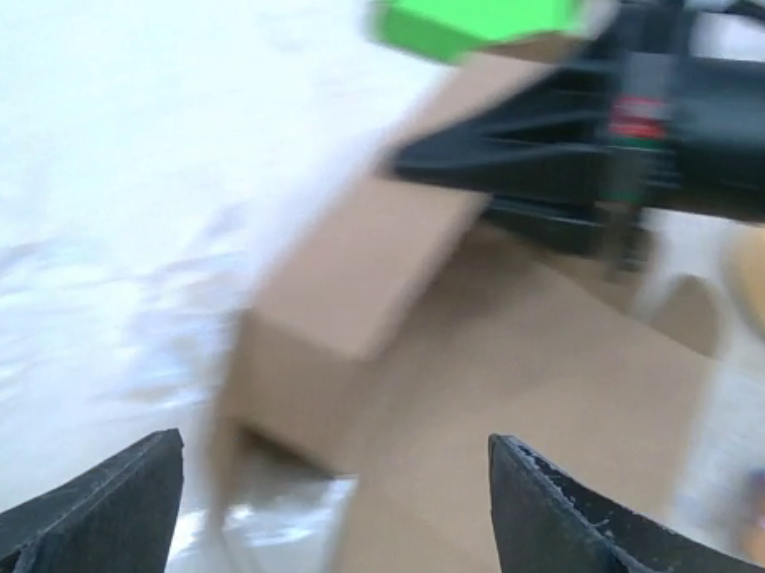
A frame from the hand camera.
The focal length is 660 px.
(1) What lateral offset separates the paper box at (413, 334) from the gripper's fingertips?
A: right: 3.2 cm
B: left: 3.2 cm
Solution: A
(2) Would a 6 cm advance of the TCP along its approach vector fall short of the paper box at (413, 334)?
A: No
B: Yes
Solution: B
